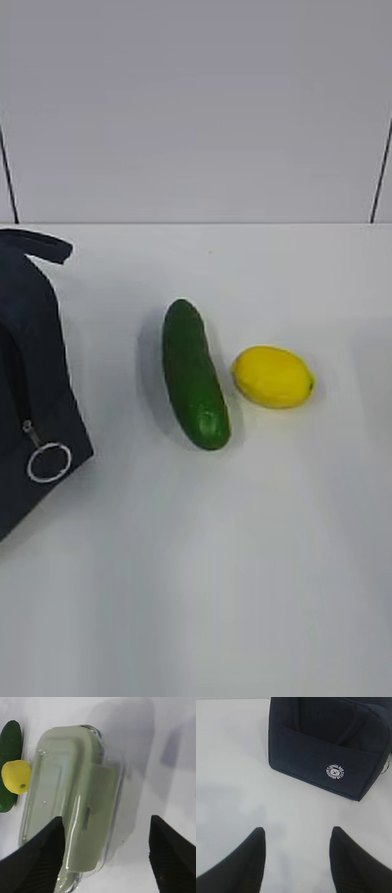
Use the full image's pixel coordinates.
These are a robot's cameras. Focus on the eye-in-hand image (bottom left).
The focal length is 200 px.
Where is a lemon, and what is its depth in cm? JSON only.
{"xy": [15, 776], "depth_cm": 30.5}
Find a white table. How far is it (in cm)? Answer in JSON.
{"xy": [188, 799], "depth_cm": 14.7}
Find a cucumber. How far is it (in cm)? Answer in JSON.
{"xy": [9, 744], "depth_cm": 36.6}
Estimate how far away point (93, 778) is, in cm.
14.7
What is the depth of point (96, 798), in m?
0.152
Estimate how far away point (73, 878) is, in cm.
15.5
